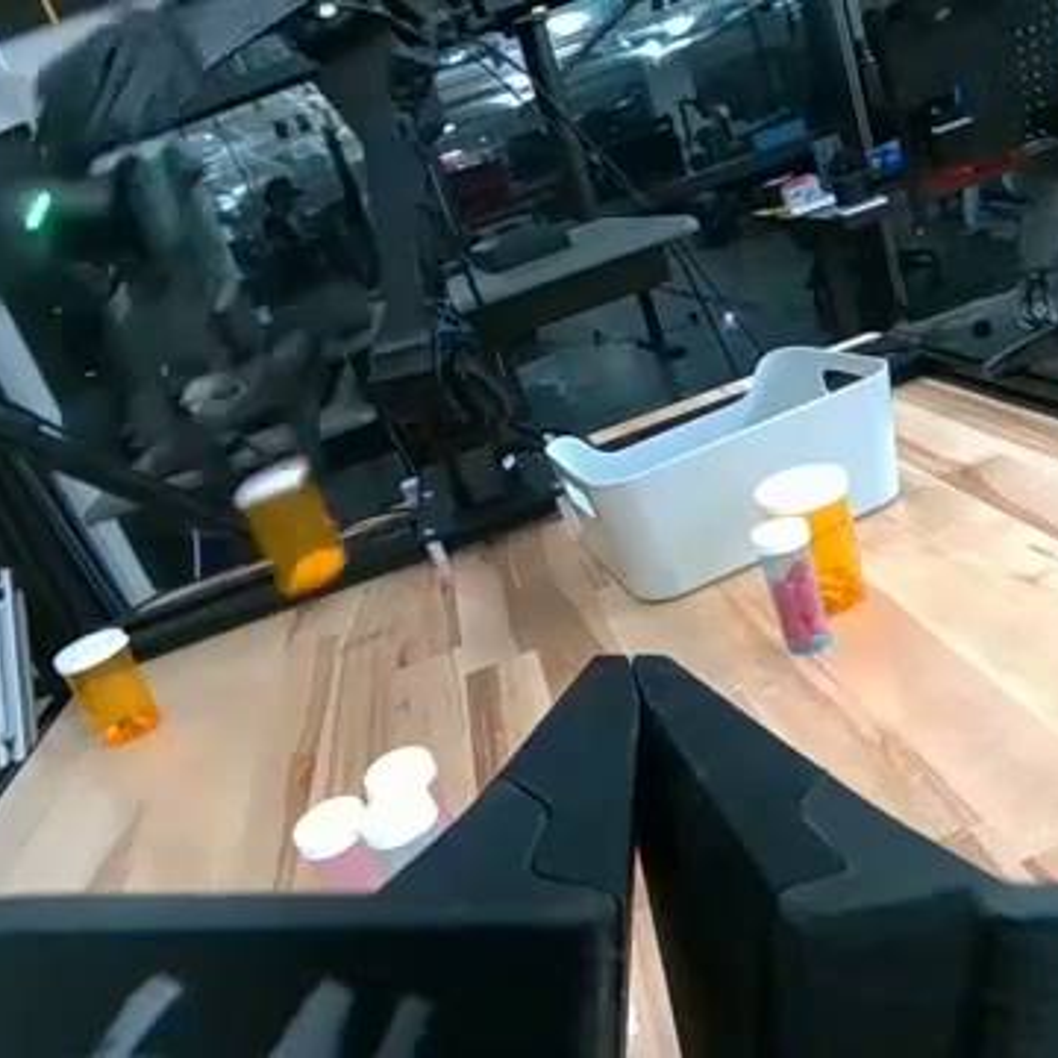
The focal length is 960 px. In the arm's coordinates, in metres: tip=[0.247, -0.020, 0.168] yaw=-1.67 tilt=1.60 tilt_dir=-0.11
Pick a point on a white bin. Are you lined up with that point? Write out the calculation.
White bin: pixel (659, 495)
Where the gripper would land, going straight down: below the image
Gap right in the image: about 0.015 m
Gap up in the image: about 0.400 m
Image right, in the arm's axes = (cos(yaw), sin(yaw)) = (cos(-1.67), sin(-1.67)) = (-0.099, -0.995)
Image up, in the arm's axes = (-sin(yaw), cos(yaw)) = (0.995, -0.099)
Move = gap right * image right + gap up * image up = 0.015 * (-0.099, -0.995) + 0.400 * (0.995, -0.099) = (0.397, -0.055) m
New position = tip + move = (0.247, -0.020) + (0.397, -0.055) = (0.644, -0.075) m
Length of the move = sqrt(0.397^2 + (-0.055)^2) = 0.401 m
Lined up (within 0.02 m)? 0.401 >= 0.02, so no
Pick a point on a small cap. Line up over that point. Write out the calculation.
Small cap: pixel (809, 486)
Where the gripper would land, going straight down: below the image
Gap right in the image: about 0.088 m
Gap up in the image: about 0.365 m
Image right, in the arm's axes = (cos(yaw), sin(yaw)) = (cos(-1.67), sin(-1.67)) = (-0.099, -0.995)
Image up, in the arm's axes = (-sin(yaw), cos(yaw)) = (0.995, -0.099)
Move = gap right * image right + gap up * image up = 0.088 * (-0.099, -0.995) + 0.365 * (0.995, -0.099) = (0.354, -0.124) m
New position = tip + move = (0.247, -0.020) + (0.354, -0.124) = (0.601, -0.144) m
Length of the move = sqrt(0.354^2 + (-0.124)^2) = 0.375 m
Lined up before the move (within 0.02 m)? 0.375 >= 0.02, so no
